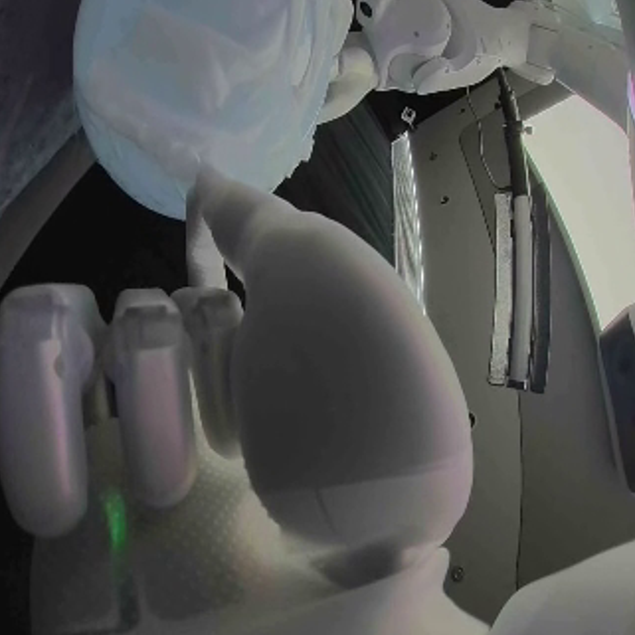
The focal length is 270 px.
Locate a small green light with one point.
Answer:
(117, 523)

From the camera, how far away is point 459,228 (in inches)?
61.91

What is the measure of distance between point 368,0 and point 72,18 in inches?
10.87

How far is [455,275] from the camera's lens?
58.96 inches

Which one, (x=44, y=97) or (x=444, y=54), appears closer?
(x=44, y=97)

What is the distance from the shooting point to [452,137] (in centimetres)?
186.6

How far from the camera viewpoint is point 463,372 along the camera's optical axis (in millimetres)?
1280

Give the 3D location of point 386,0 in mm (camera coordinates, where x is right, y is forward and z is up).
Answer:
(92, 199, 260)

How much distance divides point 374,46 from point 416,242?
168.2 cm

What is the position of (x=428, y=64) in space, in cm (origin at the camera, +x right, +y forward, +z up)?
(14.0, 23.7, 22.0)

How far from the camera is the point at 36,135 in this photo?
0.331ft

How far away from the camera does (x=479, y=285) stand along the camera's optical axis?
1.364 meters

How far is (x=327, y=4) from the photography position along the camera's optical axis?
0.092 metres

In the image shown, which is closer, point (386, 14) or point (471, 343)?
point (386, 14)

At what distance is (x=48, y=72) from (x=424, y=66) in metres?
0.357

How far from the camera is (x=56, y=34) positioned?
64 millimetres

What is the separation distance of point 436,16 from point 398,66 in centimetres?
6.6

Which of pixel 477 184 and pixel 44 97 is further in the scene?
pixel 477 184
